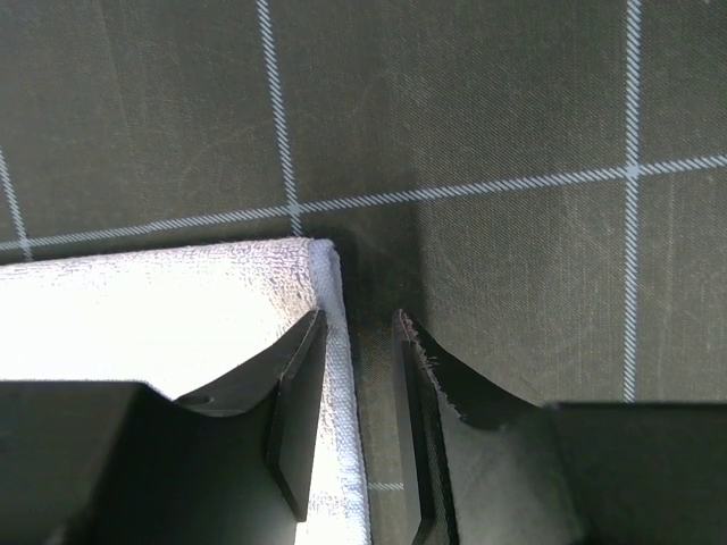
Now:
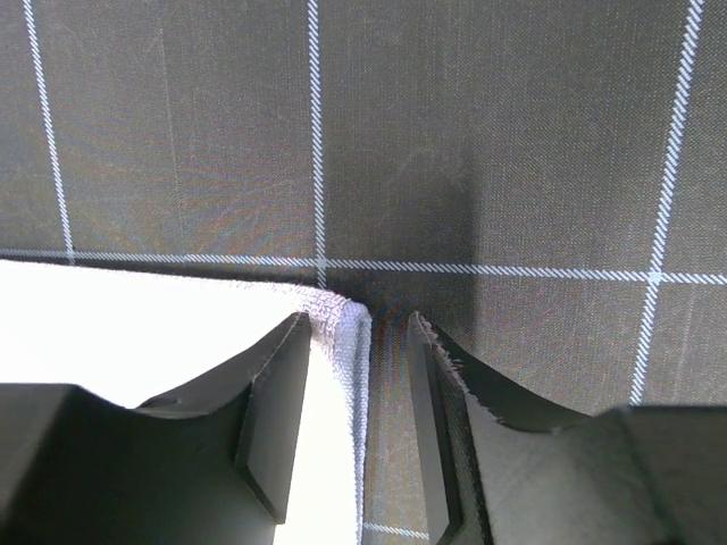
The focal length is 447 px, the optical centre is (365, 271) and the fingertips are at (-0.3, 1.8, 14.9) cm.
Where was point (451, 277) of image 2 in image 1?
[429, 203]
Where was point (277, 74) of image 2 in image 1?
[224, 14]
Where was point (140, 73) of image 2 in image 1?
[77, 33]
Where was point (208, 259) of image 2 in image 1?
[174, 224]
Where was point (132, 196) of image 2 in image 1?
[85, 169]
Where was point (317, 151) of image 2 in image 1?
[275, 91]
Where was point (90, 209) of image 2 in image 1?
[40, 190]
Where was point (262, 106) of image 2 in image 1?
[213, 50]
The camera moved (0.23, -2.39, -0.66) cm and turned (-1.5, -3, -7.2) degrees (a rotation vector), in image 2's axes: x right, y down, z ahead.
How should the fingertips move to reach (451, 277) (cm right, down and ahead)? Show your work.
Same point in image 1: (429, 203)
Lens distortion: small
Corrected for the turn = (429, 203) rotated by (1.5, 3, 7.2) degrees = (462, 200)
Shift in y = 200 - 277 = -77 px
Pixels from centre = 200 - 271 = -71 px
Depth = (focal length * move down - pixels from centre * move ahead) / shift = (447 * (-2.39) - (-71) * (-0.66)) / (-77) = (-1068.33 - 46.86) / (-77) = -1115.19 / (-77) = 14.5 cm
Right of the camera = (x - centre x) * depth / focal length = (451 - 365) * 14.5 / 447 = 2.8 cm
Down from the camera = (y - centre y) * depth / focal length = (277 - 271) * 14.5 / 447 = 0.2 cm
Offset = (right, down, depth) - fingertips = (2.8, 0.2, 14.5) - (-0.3, 1.8, 14.9) = (3.1, -1.6, -0.4) cm
Between the fingers? maybe
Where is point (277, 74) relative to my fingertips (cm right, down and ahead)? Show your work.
Same point in image 1: (224, 14)
Lens distortion: small
Corrected for the turn = (224, 14) rotated by (1.5, 3, 7.2) degrees = (281, -13)
Shift in y = -13 - 74 = -87 px
Pixels from centre = -13 - 271 = -284 px
Depth = (focal length * move down - pixels from centre * move ahead) / shift = (447 * (-2.39) - (-284) * (-0.66)) / (-87) = (-1068.33 - 187.44) / (-87) = -1255.77 / (-87) = 14.4 cm
Right of the camera = (x - centre x) * depth / focal length = (277 - 365) * 14.4 / 447 = -2.8 cm
Down from the camera = (y - centre y) * depth / focal length = (74 - 271) * 14.4 / 447 = -6.3 cm
Offset = (right, down, depth) - fingertips = (-2.8, -6.3, 14.4) - (-0.3, 1.8, 14.9) = (-2.5, -8.1, -0.5) cm
Between the fingers? no
